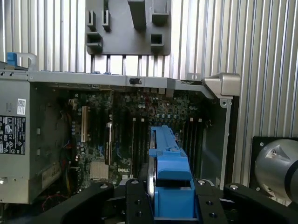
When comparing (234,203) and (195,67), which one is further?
(195,67)

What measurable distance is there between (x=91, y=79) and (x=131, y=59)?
7.44 inches

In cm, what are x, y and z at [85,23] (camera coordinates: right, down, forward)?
(-15.7, -22.4, 45.0)

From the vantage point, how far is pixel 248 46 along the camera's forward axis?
0.462m

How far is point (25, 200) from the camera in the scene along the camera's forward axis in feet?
1.039

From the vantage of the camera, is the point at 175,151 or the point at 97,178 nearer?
the point at 175,151

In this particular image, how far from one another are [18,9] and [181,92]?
17.64 inches

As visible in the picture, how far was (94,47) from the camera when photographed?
42.9 cm

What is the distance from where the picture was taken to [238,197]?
104 millimetres

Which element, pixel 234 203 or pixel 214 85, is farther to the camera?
pixel 214 85

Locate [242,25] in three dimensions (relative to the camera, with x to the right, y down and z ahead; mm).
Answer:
(236, -222, 458)

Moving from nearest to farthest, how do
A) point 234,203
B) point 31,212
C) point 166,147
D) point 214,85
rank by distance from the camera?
point 234,203
point 166,147
point 214,85
point 31,212

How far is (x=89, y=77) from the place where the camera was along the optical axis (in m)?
0.294

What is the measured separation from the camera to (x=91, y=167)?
0.459 metres

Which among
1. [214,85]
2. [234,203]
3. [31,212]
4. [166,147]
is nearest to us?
[234,203]

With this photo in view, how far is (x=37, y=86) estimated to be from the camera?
0.319 m

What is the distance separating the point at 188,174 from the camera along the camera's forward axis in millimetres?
106

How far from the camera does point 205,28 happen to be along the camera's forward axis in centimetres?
45.7

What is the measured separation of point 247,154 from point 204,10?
387 millimetres

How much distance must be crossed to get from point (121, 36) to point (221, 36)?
0.822 feet

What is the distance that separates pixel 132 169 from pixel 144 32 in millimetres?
340

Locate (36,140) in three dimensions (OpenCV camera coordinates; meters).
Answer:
(-0.201, 0.046, 0.326)

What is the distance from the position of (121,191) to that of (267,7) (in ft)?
1.853
